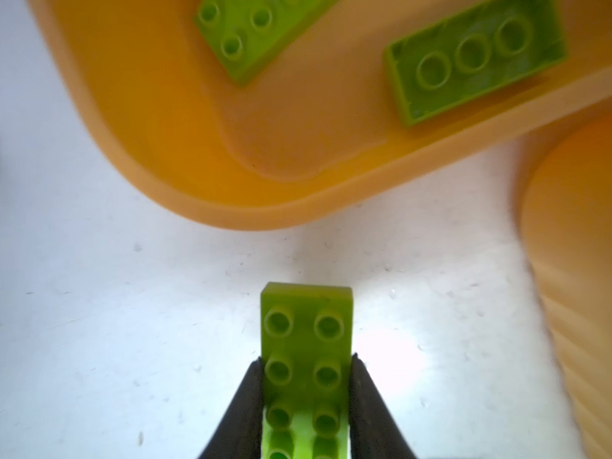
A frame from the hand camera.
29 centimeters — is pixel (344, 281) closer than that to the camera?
yes

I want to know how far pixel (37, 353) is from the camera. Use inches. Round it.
6 inches

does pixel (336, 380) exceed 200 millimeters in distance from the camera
no

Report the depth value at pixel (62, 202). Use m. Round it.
0.15 meters

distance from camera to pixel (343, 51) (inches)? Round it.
5 inches

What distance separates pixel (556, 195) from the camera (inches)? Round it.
4 inches

